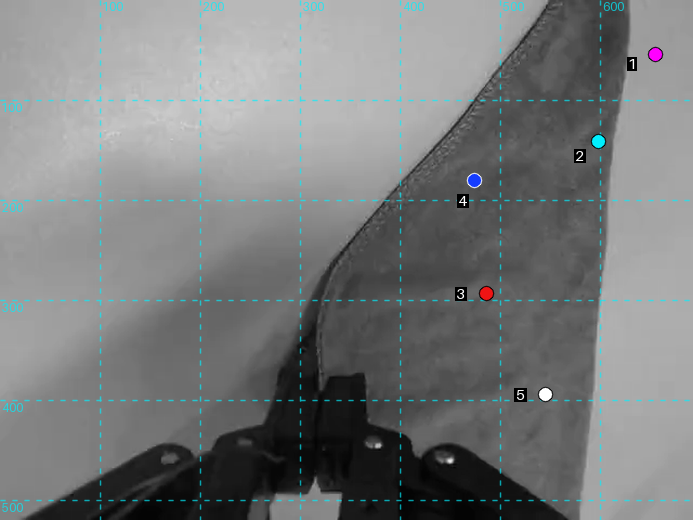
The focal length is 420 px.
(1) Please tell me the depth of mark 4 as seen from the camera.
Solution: 20.1 cm
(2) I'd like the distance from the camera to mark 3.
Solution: 21.6 cm
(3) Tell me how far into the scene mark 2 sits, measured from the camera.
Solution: 22.0 cm
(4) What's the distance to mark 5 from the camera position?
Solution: 24.5 cm
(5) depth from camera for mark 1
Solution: 22.1 cm
